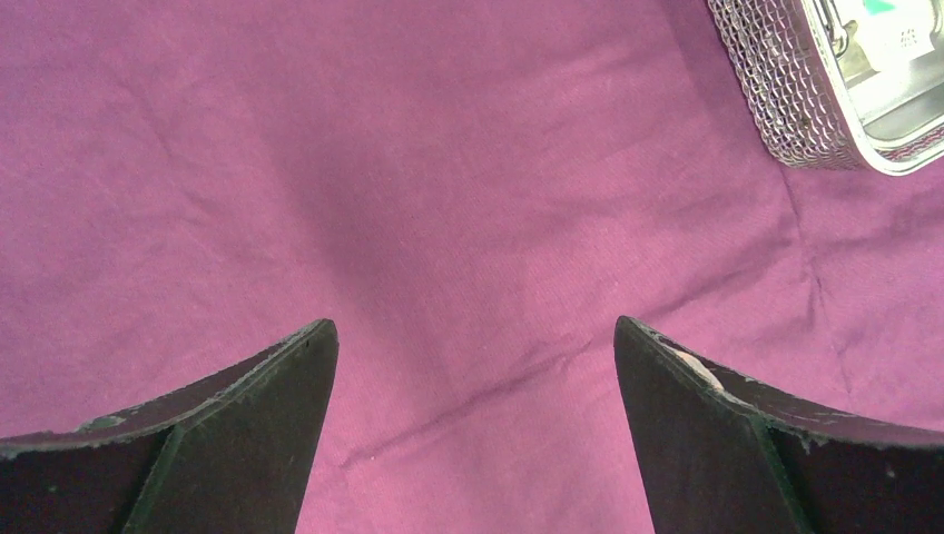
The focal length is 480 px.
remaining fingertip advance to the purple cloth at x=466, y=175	12.8 cm
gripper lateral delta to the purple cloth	0.4 cm to the left
